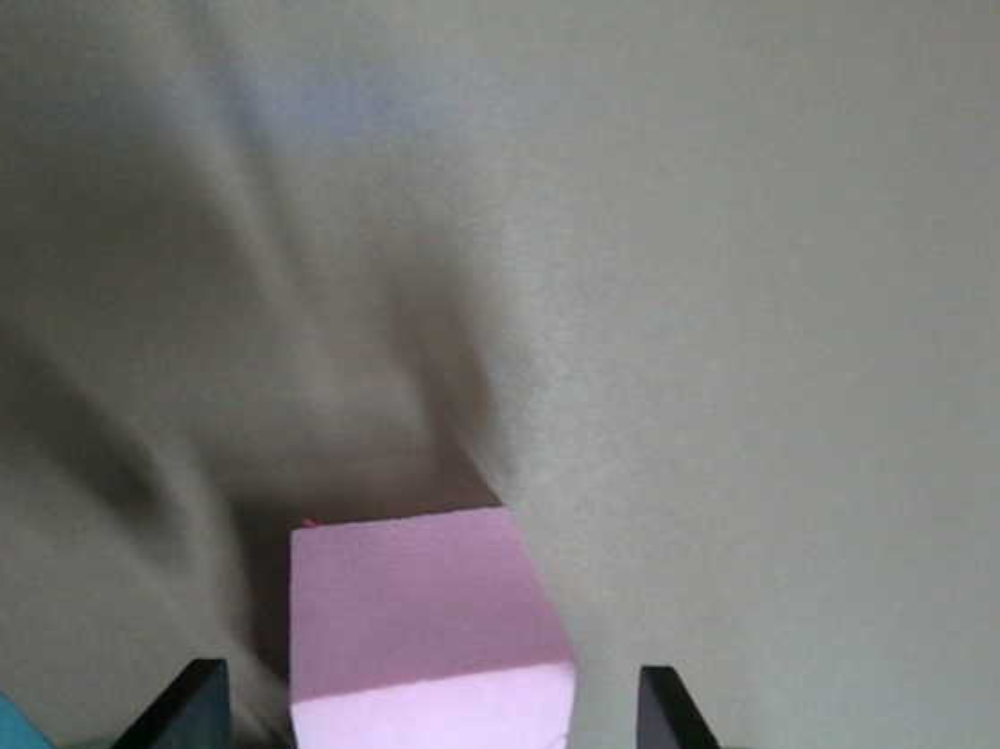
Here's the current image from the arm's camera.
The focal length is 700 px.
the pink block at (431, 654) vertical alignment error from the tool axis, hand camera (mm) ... up by 21
